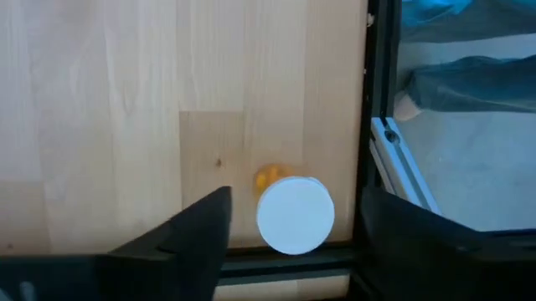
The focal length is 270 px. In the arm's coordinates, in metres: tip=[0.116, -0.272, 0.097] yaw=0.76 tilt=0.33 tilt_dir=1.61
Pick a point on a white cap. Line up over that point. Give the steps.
White cap: pixel (295, 210)
Where the gripper would land: (271, 179)
Gap right in the picture ≈ 0.012 m
Gap up in the picture ≈ -0.017 m
Picture right, in the arm's axes = (cos(yaw), sin(yaw)) = (cos(0.76), sin(0.76)) = (0.725, 0.689)
Picture up, in the arm's axes = (-sin(yaw), cos(yaw)) = (-0.689, 0.725)
Move = gap right · picture right + gap up · picture up = 0.012 · (0.725, 0.689) + (-0.017) · (-0.689, 0.725) = (0.020, -0.004) m
Goal = tip + move = (0.116, -0.272) + (0.020, -0.004) = (0.136, -0.276) m
Distance to move = √(0.020² + (-0.004)²) = 0.02040 m
Lined up to begin with (within 0.02 m)? 0.02040 ≥ 0.02, so no
